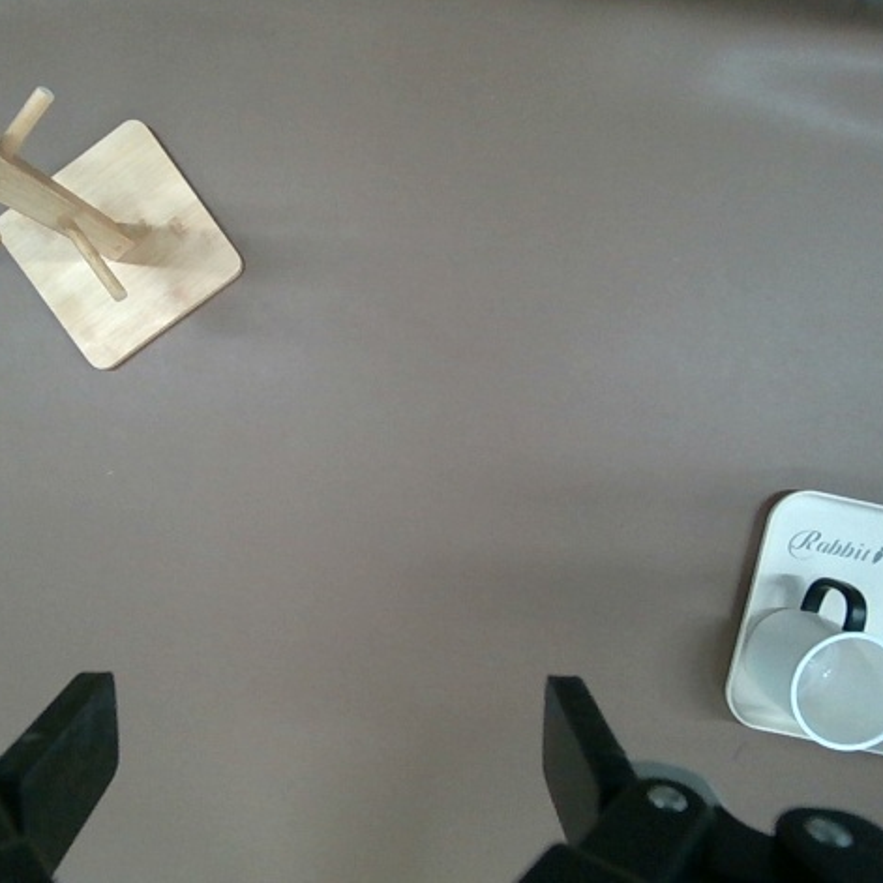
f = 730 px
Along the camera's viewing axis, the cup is six hundred forty-four millimetres out.
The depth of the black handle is five hundred eighty-seven millimetres.
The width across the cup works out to ninety-three millimetres.
